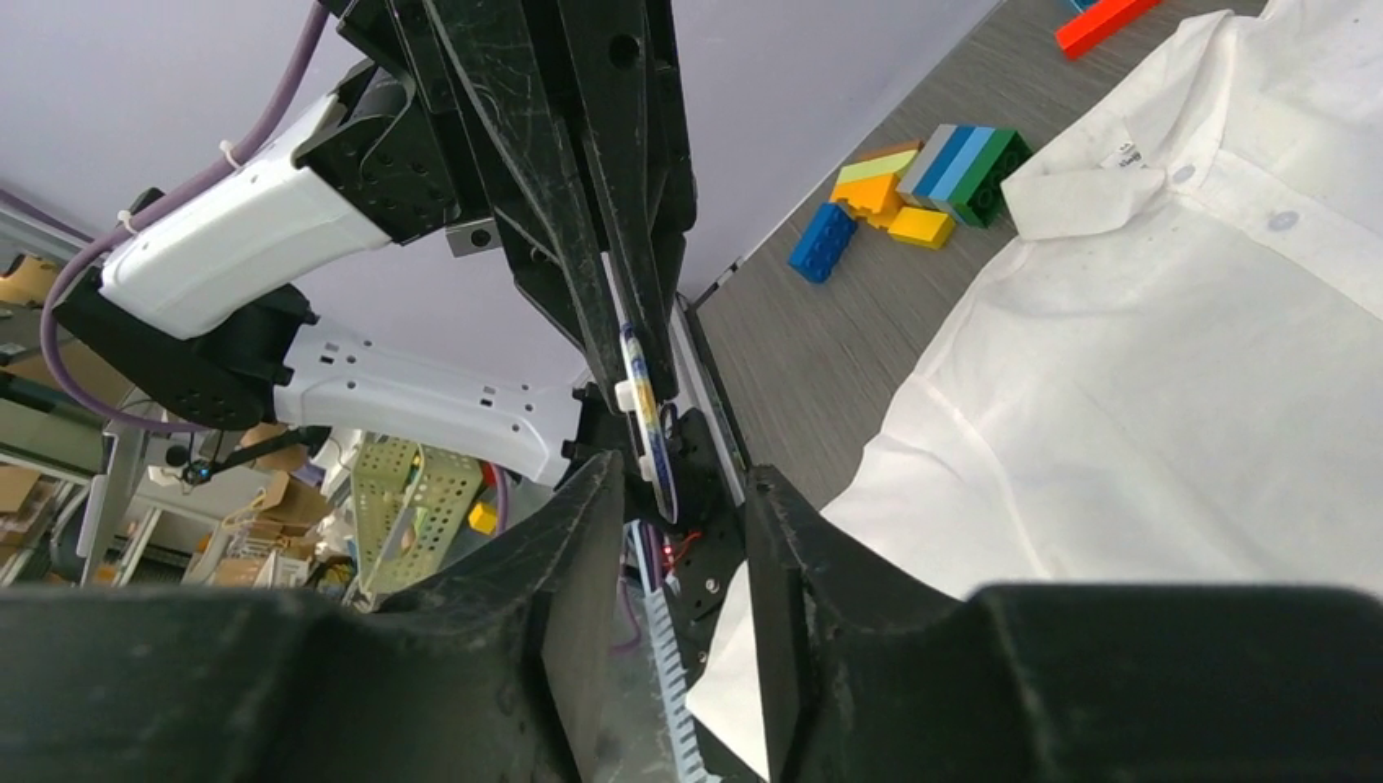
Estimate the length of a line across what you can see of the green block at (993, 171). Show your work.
True span ≈ 6.9 cm
Edges: (964, 220), (1016, 134)
Apparent span = sqrt((1016 - 964)^2 + (220 - 134)^2) = 100 px
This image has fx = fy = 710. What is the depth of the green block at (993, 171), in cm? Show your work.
Depth = focal length * true span / apparent span = 710 * 6.9 / 100 = 49.0 cm
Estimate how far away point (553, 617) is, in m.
0.07
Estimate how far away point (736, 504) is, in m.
0.58
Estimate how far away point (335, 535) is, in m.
2.84
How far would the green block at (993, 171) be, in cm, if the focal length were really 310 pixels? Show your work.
Depth = focal length * true span / apparent span = 310 * 6.9 / 100 = 21.4 cm
